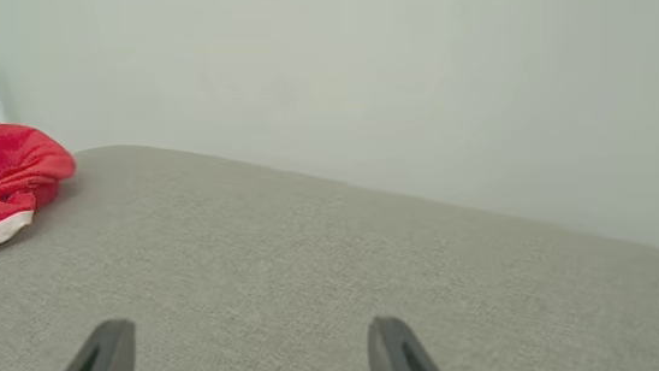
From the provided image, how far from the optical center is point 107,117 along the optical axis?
81.9 centimetres

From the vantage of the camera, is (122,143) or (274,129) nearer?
(274,129)

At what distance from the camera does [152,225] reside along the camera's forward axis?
0.384 metres

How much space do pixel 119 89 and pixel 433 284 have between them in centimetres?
60.8

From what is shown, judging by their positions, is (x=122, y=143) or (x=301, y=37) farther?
(x=122, y=143)

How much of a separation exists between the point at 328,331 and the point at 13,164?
0.315 m

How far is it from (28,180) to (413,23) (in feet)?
1.130

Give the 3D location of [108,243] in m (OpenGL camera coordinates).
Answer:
(-0.141, -0.037, -0.364)

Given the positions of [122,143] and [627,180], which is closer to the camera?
[627,180]

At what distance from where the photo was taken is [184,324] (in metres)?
0.280

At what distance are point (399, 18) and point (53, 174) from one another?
1.055 ft

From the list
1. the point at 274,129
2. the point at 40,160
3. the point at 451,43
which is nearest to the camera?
the point at 40,160

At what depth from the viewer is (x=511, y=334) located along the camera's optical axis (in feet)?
0.882

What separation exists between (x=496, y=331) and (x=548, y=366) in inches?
1.15

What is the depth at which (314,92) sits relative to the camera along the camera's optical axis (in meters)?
0.623

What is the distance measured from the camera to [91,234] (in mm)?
376

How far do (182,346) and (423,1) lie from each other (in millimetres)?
380

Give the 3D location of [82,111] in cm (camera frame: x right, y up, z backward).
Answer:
(-35.7, 10.8, -84.3)

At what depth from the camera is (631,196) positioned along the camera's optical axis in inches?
19.71

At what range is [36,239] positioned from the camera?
379mm

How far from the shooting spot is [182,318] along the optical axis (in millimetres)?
285

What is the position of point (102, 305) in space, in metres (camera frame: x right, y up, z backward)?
(-0.121, -0.063, -0.299)

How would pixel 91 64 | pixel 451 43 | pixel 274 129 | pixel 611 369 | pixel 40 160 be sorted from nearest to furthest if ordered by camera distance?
pixel 611 369 → pixel 40 160 → pixel 451 43 → pixel 274 129 → pixel 91 64
